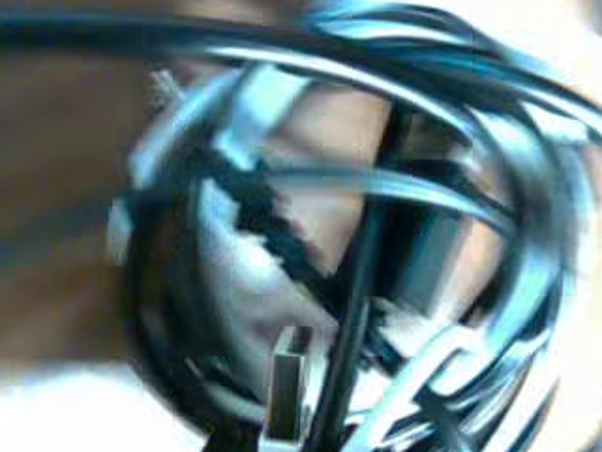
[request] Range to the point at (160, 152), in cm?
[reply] 10.2
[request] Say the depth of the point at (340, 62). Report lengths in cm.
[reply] 10.9
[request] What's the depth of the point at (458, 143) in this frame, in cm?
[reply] 12.5
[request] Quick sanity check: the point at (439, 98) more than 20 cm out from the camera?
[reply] nope
